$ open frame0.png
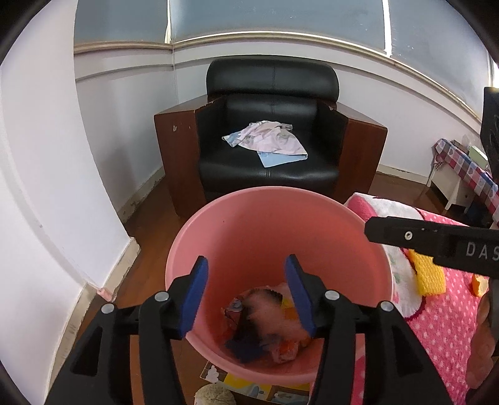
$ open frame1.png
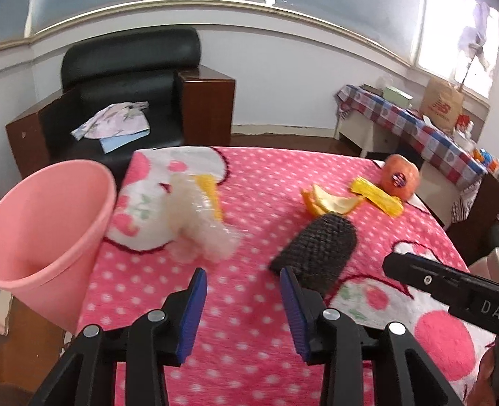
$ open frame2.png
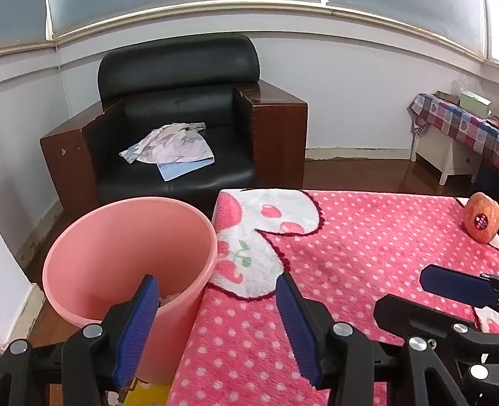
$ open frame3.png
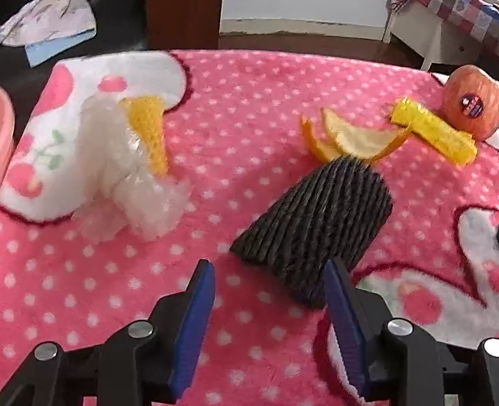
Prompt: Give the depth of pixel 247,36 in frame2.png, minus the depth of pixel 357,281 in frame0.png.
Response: 42.0 inches.

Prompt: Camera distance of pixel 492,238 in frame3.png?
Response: 8.6 inches.

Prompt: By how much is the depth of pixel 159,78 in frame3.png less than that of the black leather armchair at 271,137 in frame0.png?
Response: 18.8 inches.

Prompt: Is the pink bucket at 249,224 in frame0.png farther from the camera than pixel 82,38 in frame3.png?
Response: No.

